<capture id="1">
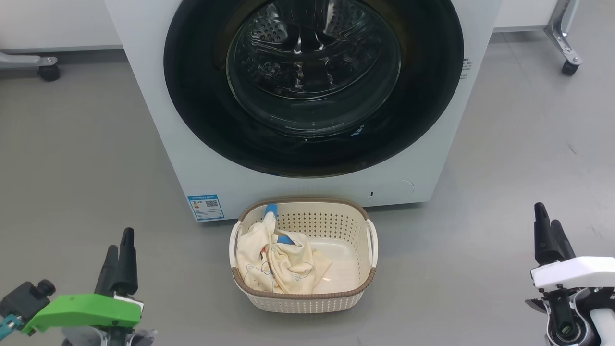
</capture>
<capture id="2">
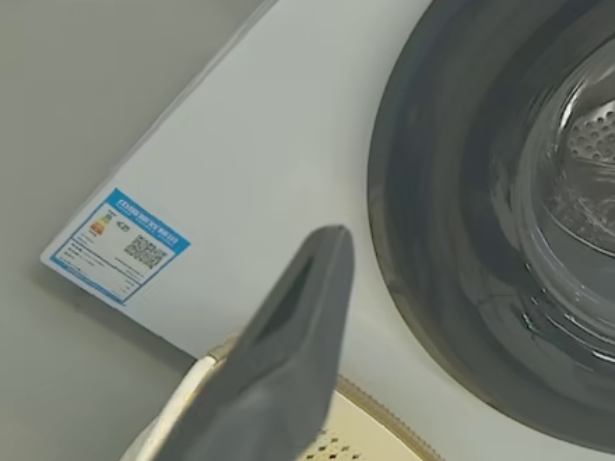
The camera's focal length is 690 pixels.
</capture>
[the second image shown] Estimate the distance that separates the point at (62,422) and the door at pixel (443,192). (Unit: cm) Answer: approx. 34.9 cm
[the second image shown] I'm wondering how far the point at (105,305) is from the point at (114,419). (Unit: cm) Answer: approx. 10.2 cm
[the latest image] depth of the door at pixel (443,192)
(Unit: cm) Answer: approx. 43.1 cm
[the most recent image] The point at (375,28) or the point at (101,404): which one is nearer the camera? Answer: the point at (375,28)
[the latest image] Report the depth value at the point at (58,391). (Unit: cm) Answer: approx. 59.6 cm
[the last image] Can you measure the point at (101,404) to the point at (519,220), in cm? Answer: approx. 36.9 cm
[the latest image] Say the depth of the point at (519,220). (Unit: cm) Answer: approx. 45.3 cm
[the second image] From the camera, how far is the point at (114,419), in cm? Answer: approx. 61.0 cm
